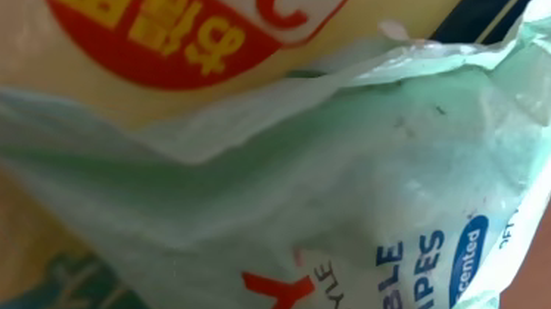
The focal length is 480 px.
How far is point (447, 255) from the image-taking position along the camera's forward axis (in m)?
0.080

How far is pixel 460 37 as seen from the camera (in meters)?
0.114

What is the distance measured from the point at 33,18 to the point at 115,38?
1.2cm

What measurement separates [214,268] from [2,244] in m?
0.042

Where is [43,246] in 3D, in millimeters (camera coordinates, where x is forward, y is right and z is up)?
(89, -39, -16)

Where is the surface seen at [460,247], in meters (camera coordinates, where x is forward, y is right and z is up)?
(0.082, 0.033, -0.017)

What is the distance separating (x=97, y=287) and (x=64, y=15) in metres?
0.047

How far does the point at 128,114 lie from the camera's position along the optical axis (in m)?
0.090

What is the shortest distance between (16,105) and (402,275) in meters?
0.065

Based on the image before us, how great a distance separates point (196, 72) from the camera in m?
0.093

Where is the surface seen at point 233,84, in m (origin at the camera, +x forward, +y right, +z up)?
(0.096, -0.008, 0.013)

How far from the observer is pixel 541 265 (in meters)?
0.151

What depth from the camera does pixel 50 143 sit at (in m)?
0.081

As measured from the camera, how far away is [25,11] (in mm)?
82

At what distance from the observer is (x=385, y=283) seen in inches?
2.79

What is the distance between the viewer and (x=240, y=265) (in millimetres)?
66
